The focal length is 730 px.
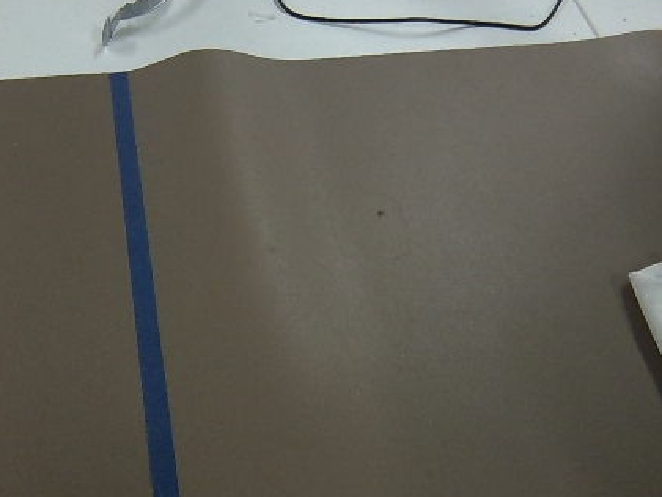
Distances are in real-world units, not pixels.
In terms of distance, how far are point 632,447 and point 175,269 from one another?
217 millimetres

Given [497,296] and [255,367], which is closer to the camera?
[255,367]

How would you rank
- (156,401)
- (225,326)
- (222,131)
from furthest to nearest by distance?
1. (222,131)
2. (225,326)
3. (156,401)

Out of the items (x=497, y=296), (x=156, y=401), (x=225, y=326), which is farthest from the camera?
(x=497, y=296)

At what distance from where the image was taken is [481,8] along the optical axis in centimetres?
66.1

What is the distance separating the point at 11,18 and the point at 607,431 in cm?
52.3

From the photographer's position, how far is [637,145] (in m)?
0.425

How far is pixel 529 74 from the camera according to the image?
0.450 m

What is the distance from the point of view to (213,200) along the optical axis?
36.5 cm

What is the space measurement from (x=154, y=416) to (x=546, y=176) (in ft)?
0.794

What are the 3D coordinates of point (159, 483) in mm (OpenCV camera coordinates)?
(-67, 92, 280)

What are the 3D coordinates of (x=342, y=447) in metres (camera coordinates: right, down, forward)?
(0.005, 0.082, 0.298)

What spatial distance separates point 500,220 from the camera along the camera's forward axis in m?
0.380

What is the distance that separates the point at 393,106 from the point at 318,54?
202 millimetres

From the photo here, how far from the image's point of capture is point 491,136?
41.6cm

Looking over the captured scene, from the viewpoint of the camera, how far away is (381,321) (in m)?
0.336

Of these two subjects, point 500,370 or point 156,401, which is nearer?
point 156,401

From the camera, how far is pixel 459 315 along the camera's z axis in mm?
343

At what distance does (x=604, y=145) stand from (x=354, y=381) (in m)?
0.213

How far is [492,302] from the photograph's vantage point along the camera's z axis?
0.349 metres

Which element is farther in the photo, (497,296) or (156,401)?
(497,296)

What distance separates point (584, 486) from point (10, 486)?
9.03 inches

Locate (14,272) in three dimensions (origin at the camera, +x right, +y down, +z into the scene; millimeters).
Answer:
(-143, 11, 327)
